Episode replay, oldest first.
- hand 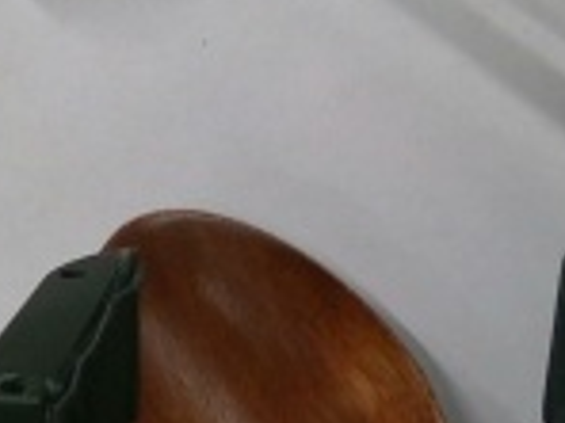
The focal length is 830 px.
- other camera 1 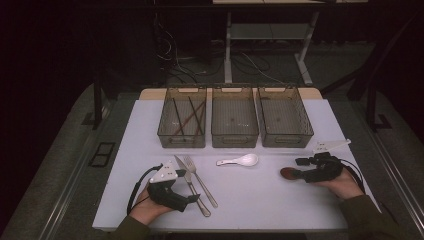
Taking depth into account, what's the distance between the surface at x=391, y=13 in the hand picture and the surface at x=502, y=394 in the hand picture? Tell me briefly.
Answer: Around 0.080 metres, point to point.
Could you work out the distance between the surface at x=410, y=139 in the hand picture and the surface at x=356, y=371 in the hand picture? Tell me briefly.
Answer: 0.049 metres or so.
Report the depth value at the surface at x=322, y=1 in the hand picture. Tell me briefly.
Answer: Looks like 0.171 metres.
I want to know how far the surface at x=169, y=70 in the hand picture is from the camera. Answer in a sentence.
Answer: I'd estimate 0.167 metres.
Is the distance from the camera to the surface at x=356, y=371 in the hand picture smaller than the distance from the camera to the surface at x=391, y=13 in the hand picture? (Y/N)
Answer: Y
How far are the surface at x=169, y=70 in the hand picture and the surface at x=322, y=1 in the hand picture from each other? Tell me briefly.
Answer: Close to 0.034 metres.
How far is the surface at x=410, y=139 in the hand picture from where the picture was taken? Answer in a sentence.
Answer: I'd estimate 0.150 metres.
